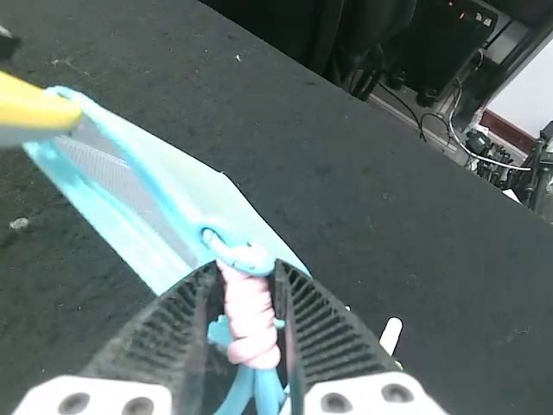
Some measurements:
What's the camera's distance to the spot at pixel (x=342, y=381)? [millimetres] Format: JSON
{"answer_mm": 81}

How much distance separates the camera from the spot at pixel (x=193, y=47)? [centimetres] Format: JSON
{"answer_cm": 43.0}

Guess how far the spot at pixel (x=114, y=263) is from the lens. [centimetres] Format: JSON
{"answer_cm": 30.0}

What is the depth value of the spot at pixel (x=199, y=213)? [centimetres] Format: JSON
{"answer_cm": 13.7}

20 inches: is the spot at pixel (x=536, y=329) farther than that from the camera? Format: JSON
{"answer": false}

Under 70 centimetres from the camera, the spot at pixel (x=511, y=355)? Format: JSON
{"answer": true}

